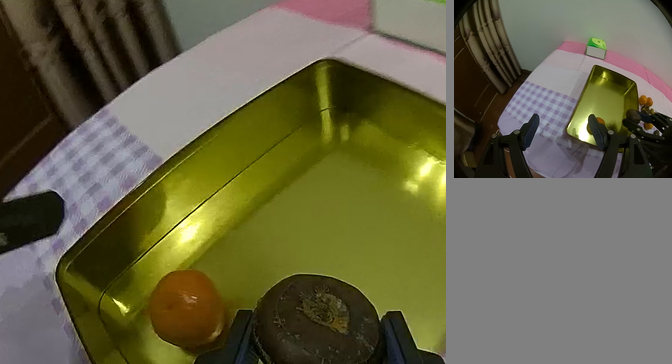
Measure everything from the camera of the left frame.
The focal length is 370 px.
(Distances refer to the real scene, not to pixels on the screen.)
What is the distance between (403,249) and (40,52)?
1.015 meters

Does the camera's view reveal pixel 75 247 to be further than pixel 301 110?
No

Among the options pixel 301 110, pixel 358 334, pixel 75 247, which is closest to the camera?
pixel 358 334

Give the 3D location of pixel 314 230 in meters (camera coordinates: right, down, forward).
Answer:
(0.055, 0.029, 0.217)

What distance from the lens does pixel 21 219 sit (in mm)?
128

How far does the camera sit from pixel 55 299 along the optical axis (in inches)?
9.79

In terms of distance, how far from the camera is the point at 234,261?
0.220m

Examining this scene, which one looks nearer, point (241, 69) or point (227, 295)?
point (227, 295)

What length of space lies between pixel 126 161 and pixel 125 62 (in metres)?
0.864

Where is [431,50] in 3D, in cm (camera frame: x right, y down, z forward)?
(19.6, -13.7, 31.1)

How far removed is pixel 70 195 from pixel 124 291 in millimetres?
129

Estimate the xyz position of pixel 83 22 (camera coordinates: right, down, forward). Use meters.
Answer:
(-0.414, -0.444, 0.933)

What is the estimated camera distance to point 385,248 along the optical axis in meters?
0.194

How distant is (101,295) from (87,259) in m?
0.030

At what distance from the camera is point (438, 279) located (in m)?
0.171

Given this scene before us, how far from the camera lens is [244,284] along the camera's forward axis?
0.208m

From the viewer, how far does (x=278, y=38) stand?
389 mm

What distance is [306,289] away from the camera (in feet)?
0.326

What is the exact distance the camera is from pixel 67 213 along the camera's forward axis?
0.996 ft

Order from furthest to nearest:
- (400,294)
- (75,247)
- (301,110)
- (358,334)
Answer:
(301,110), (75,247), (400,294), (358,334)

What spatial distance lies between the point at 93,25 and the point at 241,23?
0.684 m

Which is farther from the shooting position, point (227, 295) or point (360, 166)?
point (360, 166)

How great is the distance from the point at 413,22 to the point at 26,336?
16.97 inches
